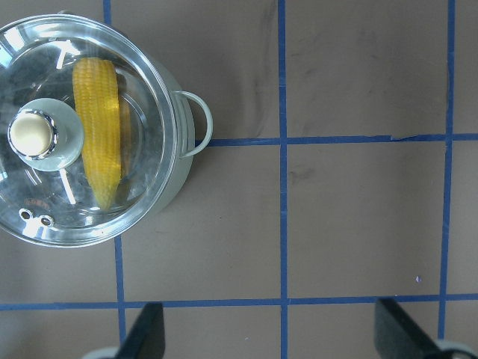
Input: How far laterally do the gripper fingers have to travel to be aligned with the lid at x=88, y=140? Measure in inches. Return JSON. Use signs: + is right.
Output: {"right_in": -6.9}
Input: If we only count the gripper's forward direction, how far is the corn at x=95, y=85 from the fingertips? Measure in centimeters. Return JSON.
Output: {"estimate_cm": 22.7}
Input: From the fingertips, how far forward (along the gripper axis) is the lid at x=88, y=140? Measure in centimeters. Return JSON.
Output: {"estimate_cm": 21.7}
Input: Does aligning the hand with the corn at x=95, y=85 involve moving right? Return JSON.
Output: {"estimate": false}
